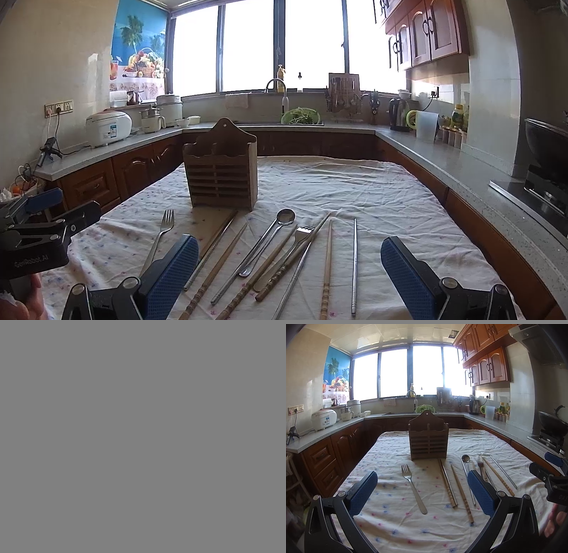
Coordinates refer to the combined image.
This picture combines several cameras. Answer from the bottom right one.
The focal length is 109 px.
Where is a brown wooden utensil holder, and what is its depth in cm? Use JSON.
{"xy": [428, 441], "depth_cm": 39.5}
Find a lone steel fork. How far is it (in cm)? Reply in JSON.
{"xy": [413, 486], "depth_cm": 27.6}
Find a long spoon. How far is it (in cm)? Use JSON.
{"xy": [465, 459], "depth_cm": 39.4}
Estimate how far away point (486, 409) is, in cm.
106.1
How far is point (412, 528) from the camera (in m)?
0.16
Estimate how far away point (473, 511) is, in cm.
18.5
